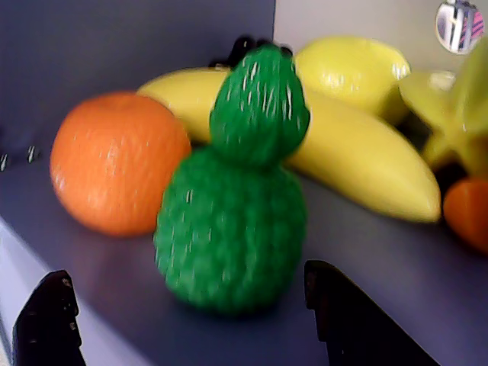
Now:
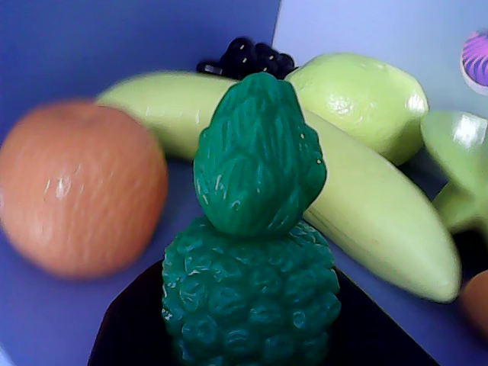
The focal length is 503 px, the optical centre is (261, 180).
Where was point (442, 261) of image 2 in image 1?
[424, 187]
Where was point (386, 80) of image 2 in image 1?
[370, 53]
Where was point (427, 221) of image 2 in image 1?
[408, 157]
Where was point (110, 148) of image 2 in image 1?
[144, 123]
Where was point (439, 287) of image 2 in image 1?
[423, 208]
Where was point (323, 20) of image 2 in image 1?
[312, 12]
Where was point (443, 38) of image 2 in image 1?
[417, 11]
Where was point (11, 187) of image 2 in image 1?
[72, 162]
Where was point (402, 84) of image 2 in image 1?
[384, 55]
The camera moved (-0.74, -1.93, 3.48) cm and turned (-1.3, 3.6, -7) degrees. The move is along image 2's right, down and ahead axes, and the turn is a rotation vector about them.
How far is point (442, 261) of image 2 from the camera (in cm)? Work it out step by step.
In image 1: (424, 187)
Lens distortion: too large to triangulate
Depth by eye: about 14.7 cm
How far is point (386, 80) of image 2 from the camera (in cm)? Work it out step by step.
In image 1: (370, 53)
Lens distortion: small
Without the rotation = (370, 53) rotated by (1.3, -3.6, 7) degrees = (353, 55)
Disparity in x = 353 - 386 = -33 px
Pixels from centre = 353 - 261 = 92 px
Depth = (focal length * move right - pixels from centre * move ahead) / disparity = (503 * (-0.74) - 92 * 3.48) / (-33) = (-372.22 - 320.16) / (-33) = -692.38 / (-33) = 21.0 cm
